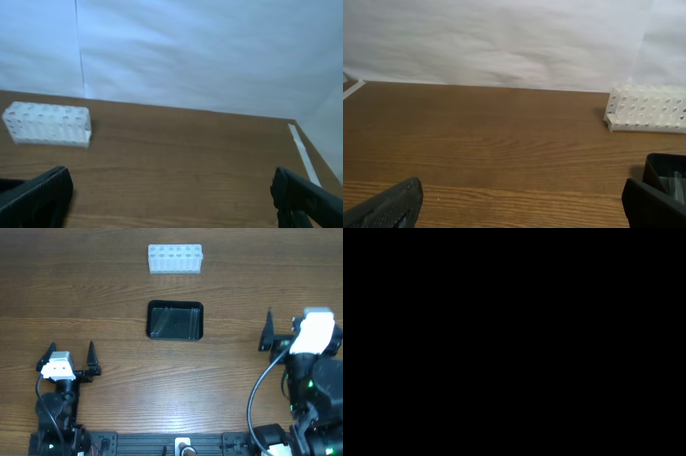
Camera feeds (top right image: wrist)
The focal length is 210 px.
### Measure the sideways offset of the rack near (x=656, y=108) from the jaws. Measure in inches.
Right: 10.5 inches

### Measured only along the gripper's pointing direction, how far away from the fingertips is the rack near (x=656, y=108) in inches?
13.5 inches

